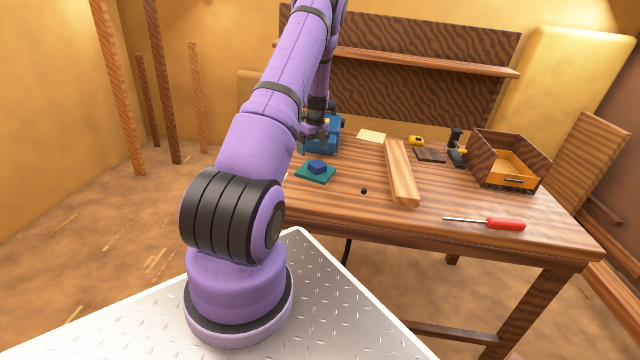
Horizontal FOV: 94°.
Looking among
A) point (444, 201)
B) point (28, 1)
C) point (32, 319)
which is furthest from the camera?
point (28, 1)

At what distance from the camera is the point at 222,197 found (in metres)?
0.388

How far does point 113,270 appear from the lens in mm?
1683

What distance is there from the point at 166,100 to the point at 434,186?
214.0 cm

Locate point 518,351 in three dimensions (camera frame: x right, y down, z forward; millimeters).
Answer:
(1012, 874, 1525)

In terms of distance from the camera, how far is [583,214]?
2.406 metres

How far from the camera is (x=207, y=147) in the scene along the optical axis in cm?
301.2

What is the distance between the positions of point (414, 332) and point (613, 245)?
184.5 centimetres

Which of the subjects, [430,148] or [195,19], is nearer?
[430,148]

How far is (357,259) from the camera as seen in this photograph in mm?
1943

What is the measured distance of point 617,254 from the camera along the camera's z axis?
208.4 centimetres

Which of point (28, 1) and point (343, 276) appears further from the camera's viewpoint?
point (28, 1)

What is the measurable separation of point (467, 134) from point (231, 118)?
7.280 ft

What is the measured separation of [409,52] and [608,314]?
1939 millimetres

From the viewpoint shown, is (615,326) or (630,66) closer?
(615,326)

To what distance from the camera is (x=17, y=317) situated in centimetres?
141.1

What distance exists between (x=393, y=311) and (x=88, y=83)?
259.1cm

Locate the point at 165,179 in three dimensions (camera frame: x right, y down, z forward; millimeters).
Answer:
(-1277, -4, 2473)

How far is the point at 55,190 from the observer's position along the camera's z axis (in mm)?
2044

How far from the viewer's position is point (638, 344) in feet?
4.940

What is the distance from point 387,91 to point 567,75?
1598 mm

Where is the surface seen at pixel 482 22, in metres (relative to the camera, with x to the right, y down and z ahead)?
(1.232, -1.194, 2.269)

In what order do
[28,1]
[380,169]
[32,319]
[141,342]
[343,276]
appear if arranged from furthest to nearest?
[28,1] > [32,319] > [380,169] > [343,276] > [141,342]
